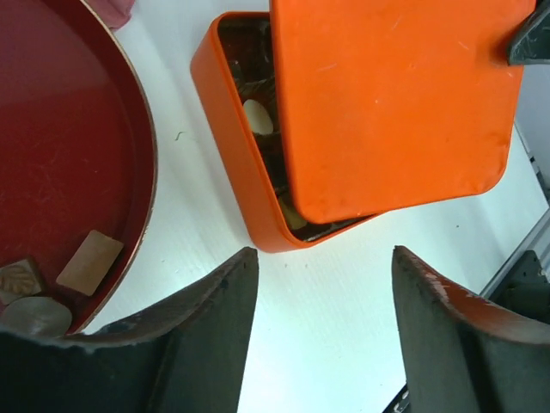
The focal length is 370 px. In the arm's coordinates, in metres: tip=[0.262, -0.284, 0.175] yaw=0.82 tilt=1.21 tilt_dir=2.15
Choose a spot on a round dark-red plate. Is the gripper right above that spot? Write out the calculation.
Round dark-red plate: at (58, 146)
Spot straight below the gripper: (208, 279)
Gap right in the picture ≈ -0.106 m
Gap up in the picture ≈ 0.082 m
Picture right, in the arm's axes = (cos(yaw), sin(yaw)) = (cos(0.82), sin(0.82)) = (0.682, 0.731)
Picture up, in the arm's axes = (-sin(yaw), cos(yaw)) = (-0.731, 0.682)
Move = gap right · picture right + gap up · picture up = -0.106 · (0.682, 0.731) + 0.082 · (-0.731, 0.682) = (-0.132, -0.022) m
Target = tip + move = (0.262, -0.284) + (-0.132, -0.022) = (0.130, -0.306) m
Length of the move = √((-0.132)² + (-0.022)²) = 0.134 m
Lined up (within 0.02 m)? 0.134 ≥ 0.02, so no
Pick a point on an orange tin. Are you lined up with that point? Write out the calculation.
Orange tin: at (385, 92)
Spot straight below the gripper: (208, 279)
Gap right in the picture ≈ 0.076 m
Gap up in the picture ≈ 0.122 m
Picture right, in the arm's axes = (cos(yaw), sin(yaw)) = (cos(0.82), sin(0.82)) = (0.682, 0.731)
Picture up, in the arm's axes = (-sin(yaw), cos(yaw)) = (-0.731, 0.682)
Move = gap right · picture right + gap up · picture up = 0.076 · (0.682, 0.731) + 0.122 · (-0.731, 0.682) = (-0.037, 0.139) m
Target = tip + move = (0.262, -0.284) + (-0.037, 0.139) = (0.225, -0.145) m
Length of the move = √((-0.037)² + 0.139²) = 0.144 m
Lined up (within 0.02 m)? 0.144 ≥ 0.02, so no
